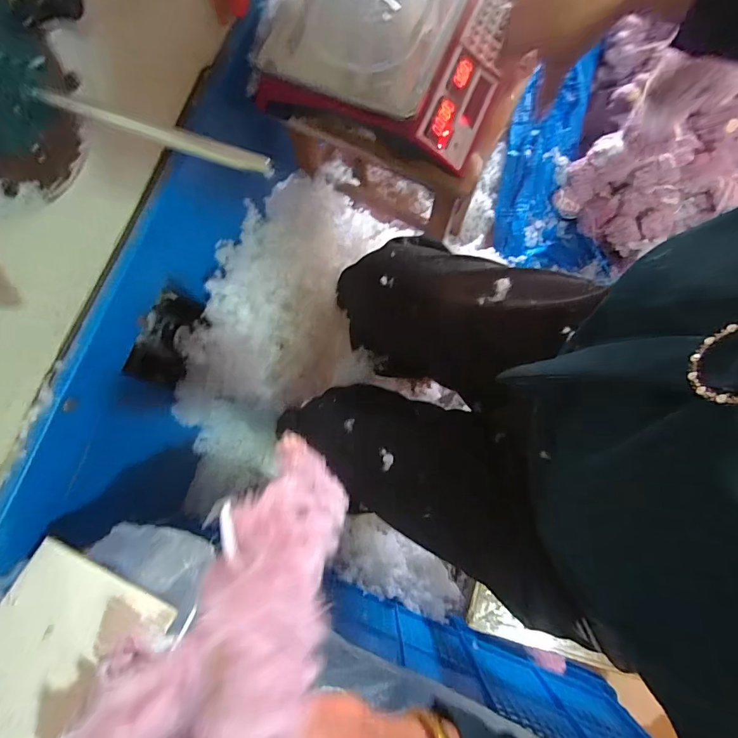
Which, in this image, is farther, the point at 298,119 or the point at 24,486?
the point at 298,119

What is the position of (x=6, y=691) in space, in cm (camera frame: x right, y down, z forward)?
(-37.1, 33.0, 41.1)

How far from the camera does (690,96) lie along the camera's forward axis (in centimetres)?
49.1

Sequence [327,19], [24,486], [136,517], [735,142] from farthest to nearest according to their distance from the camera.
1. [735,142]
2. [136,517]
3. [327,19]
4. [24,486]

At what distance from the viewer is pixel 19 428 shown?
422 millimetres

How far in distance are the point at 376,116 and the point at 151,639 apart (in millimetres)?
662

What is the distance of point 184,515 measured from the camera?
0.830 meters

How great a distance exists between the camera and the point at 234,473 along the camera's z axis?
33.87 inches

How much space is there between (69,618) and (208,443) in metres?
0.399

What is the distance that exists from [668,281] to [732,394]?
0.272 feet

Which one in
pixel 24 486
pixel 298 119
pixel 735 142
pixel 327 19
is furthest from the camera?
pixel 735 142

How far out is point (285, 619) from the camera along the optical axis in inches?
7.27

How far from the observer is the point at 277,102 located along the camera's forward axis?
0.570 m

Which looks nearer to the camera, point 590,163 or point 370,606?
point 370,606

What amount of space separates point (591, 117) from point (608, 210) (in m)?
0.227

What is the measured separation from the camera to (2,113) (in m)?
0.299

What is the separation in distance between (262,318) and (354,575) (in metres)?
0.580

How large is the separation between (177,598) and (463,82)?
763 mm

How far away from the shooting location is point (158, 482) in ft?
2.498

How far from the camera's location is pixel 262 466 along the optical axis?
0.869 meters

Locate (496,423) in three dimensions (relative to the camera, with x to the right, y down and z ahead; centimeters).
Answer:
(14.1, 6.1, 44.7)

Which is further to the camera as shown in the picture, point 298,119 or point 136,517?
point 136,517

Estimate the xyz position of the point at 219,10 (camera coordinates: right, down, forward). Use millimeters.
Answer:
(-184, -441, 494)
